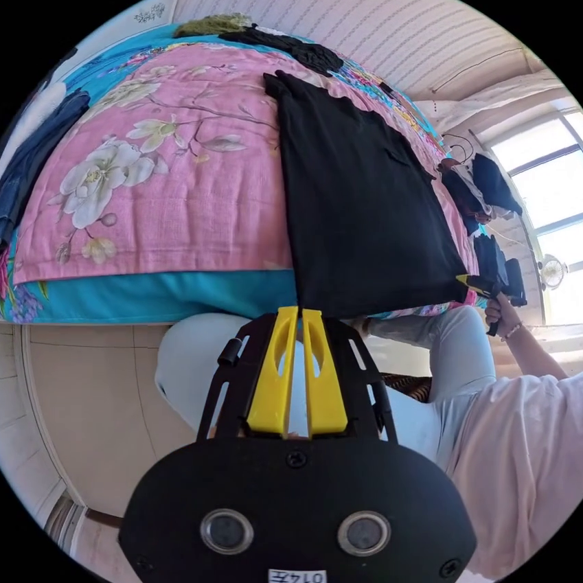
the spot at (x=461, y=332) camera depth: 382 mm
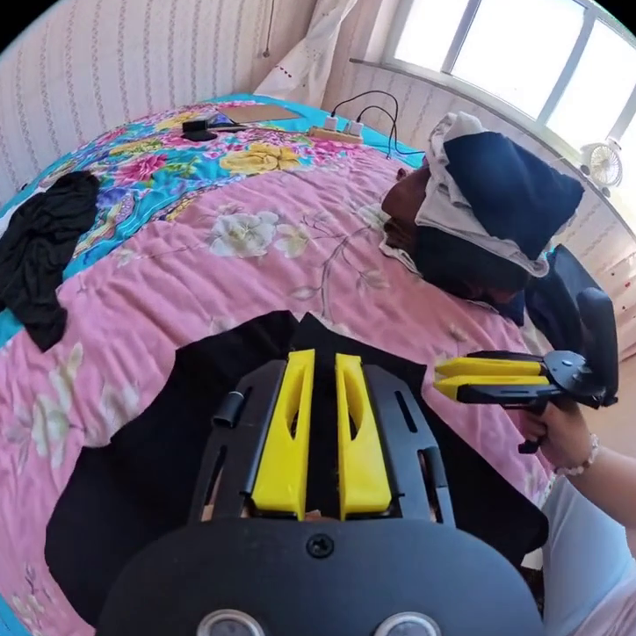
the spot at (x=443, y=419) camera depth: 257 mm
